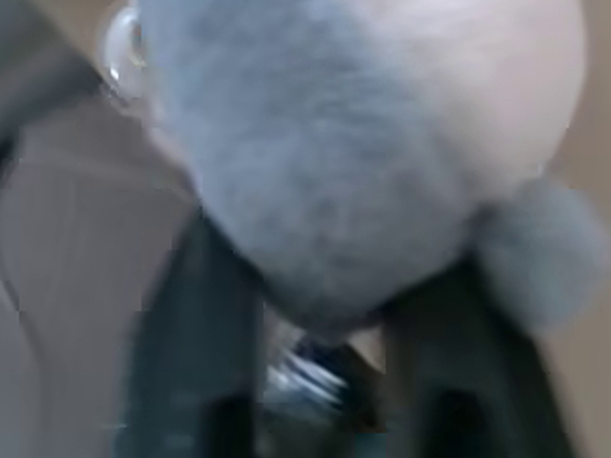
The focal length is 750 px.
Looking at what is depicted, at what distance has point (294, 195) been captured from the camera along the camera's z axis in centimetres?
9.3

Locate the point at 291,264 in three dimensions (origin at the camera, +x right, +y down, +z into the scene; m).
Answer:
(-0.002, 0.004, 0.094)

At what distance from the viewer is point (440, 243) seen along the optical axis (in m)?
0.10

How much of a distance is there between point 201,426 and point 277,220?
0.03 metres

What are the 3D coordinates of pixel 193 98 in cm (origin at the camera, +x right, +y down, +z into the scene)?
(-1.5, -1.7, 9.6)

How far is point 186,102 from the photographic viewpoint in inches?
3.81

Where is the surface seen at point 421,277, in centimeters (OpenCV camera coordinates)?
(1.4, 0.6, 9.7)

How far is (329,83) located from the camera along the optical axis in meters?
0.09

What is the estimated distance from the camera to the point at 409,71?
0.287 ft

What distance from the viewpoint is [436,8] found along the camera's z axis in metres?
0.09

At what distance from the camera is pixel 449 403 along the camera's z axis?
3.26 inches

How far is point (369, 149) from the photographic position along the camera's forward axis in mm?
91

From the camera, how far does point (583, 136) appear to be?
0.13m
